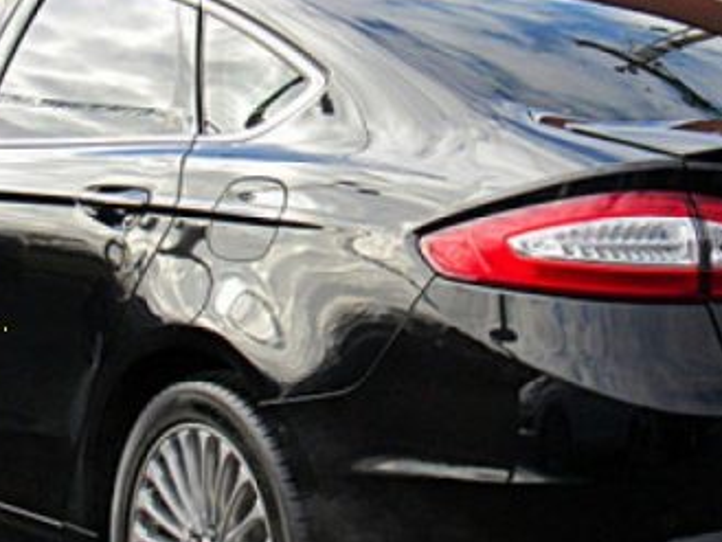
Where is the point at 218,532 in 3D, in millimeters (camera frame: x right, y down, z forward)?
(-271, 497, 3639)

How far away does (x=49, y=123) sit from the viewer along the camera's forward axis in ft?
14.2

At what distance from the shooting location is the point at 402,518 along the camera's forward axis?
3206 mm

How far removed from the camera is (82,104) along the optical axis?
4.27 meters

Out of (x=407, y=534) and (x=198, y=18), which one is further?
(x=198, y=18)

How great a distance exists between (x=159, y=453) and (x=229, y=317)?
0.39 metres

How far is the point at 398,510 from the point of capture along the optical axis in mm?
3212

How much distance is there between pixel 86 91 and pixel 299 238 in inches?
40.1

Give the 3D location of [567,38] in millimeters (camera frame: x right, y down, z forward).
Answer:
(419, -472, 3826)

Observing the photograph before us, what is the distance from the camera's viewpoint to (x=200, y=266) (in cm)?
364

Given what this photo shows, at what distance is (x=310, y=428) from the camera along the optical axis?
336cm

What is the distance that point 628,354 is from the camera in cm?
301

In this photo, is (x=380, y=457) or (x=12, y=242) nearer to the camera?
(x=380, y=457)

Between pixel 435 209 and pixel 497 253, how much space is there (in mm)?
168

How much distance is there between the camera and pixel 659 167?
10.1 feet

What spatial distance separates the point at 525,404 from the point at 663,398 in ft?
0.73

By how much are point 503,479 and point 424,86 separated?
0.82 metres

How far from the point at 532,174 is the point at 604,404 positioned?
1.39ft

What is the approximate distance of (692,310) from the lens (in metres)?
3.03

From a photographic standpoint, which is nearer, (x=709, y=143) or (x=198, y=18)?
(x=709, y=143)

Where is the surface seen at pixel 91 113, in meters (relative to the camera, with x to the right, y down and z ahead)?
(-0.60, -0.35, 4.23)
